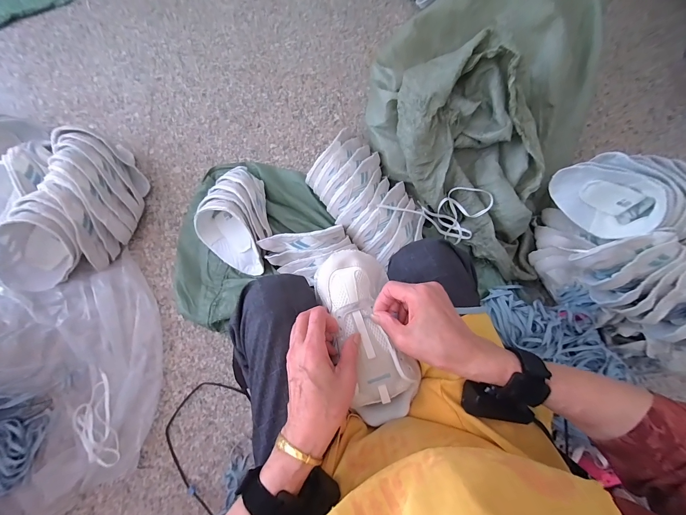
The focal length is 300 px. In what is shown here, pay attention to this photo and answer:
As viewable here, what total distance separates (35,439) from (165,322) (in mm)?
359

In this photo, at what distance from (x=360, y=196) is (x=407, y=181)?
15.1 centimetres

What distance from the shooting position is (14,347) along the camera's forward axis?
715 millimetres

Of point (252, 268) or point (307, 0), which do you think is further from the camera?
point (307, 0)

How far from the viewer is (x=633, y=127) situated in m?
1.04

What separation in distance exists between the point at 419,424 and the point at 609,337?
0.78m

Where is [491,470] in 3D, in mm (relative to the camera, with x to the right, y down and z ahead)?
(102, 145, 202)

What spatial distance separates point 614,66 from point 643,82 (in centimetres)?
11.2

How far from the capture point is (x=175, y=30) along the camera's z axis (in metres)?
1.03

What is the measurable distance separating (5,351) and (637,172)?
1527 millimetres

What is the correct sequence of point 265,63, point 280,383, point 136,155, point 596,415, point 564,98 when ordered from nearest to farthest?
point 596,415 < point 280,383 < point 564,98 < point 136,155 < point 265,63

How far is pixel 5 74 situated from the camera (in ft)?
3.19

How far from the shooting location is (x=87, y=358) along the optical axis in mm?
724

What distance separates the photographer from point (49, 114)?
936 millimetres

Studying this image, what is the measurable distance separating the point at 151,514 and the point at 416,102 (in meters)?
1.13

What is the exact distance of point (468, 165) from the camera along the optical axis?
31.24 inches

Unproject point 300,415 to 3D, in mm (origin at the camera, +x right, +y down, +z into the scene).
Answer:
(-42, 156, 293)

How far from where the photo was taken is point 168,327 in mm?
777

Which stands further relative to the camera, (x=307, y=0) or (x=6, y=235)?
(x=307, y=0)

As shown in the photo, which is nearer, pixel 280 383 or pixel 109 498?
pixel 280 383

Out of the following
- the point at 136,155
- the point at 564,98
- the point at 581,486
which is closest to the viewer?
the point at 581,486

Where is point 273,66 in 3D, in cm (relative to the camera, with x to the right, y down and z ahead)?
(-23.6, -64.7, 100.5)

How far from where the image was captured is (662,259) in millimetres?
609
